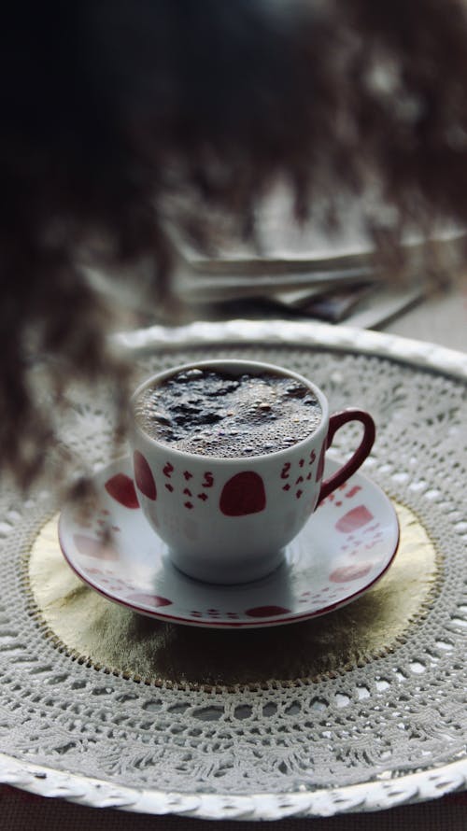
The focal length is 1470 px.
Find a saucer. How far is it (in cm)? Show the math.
Pixel: (258, 603)
Endpoints: (64, 556), (392, 558)
Span in pixels = √((392 − 64)² + (558 − 556)²) = 328 px
Real span ≈ 12.1 cm
Distance from the camera = focal length × real span / span in pixels = 1470 × 12.1 / 328 = 54.2 cm
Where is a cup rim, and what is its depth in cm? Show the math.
Pixel: (228, 365)
Endpoints: (129, 406), (327, 404)
Span in pixels = √((327 − 129)² + (406 − 404)²) = 198 px
Real span ≈ 7.7 cm
Distance from the camera = focal length × real span / span in pixels = 1470 × 7.7 / 198 = 57.2 cm
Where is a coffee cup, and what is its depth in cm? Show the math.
Pixel: (234, 462)
Endpoints: (169, 556), (296, 373)
Span in pixels = √((296 − 169)² + (556 − 373)²) = 223 px
Real span ≈ 8.0 cm
Distance from the camera = focal length × real span / span in pixels = 1470 × 8.0 / 223 = 52.7 cm
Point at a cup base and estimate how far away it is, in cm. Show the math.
Pixel: (227, 569)
Endpoints: (176, 569), (281, 564)
Span in pixels = √((281 − 176)² + (569 − 564)²) = 105 px
Real span ≈ 3.8 cm
Distance from the camera = focal length × real span / span in pixels = 1470 × 3.8 / 105 = 53.2 cm
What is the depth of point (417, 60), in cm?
31.5
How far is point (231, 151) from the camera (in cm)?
31.4
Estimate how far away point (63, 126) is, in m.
0.313
